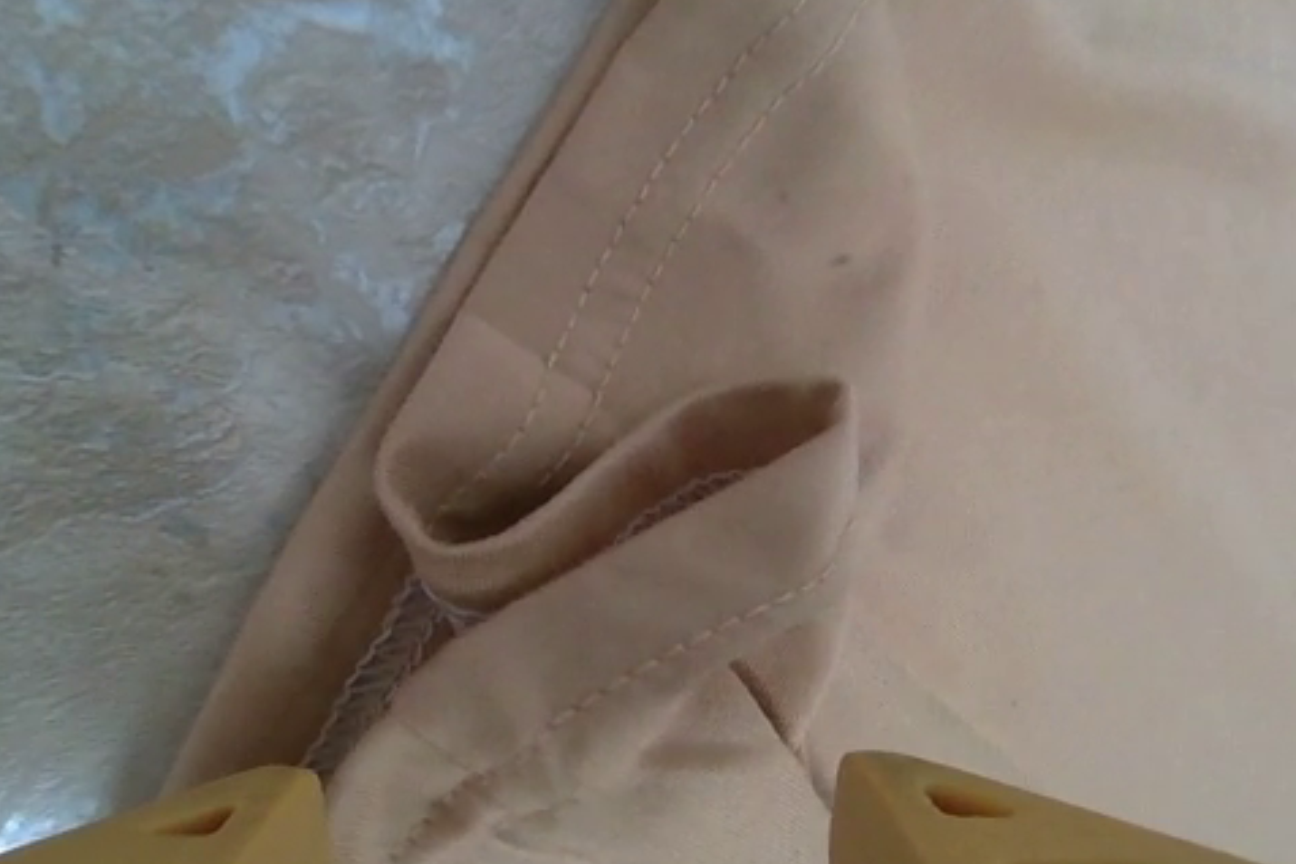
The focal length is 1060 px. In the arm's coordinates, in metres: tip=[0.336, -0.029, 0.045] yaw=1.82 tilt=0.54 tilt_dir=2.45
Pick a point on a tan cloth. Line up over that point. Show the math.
Tan cloth: at (927, 360)
Where the gripper would land: (493, 724)
Gap right in the picture: about 0.066 m
Gap up in the picture: about 0.035 m
Picture right, in the arm's axes = (cos(yaw), sin(yaw)) = (cos(1.82), sin(1.82)) = (-0.247, 0.969)
Picture up, in the arm's axes = (-sin(yaw), cos(yaw)) = (-0.969, -0.247)
Move = gap right * picture right + gap up * picture up = 0.066 * (-0.247, 0.969) + 0.035 * (-0.969, -0.247) = (-0.050, 0.055) m
New position = tip + move = (0.336, -0.029) + (-0.050, 0.055) = (0.286, 0.026) m
Length of the move = sqrt((-0.050)^2 + 0.055^2) = 0.074 m
Lined up already (within 0.02 m)? 0.074 >= 0.02, so no
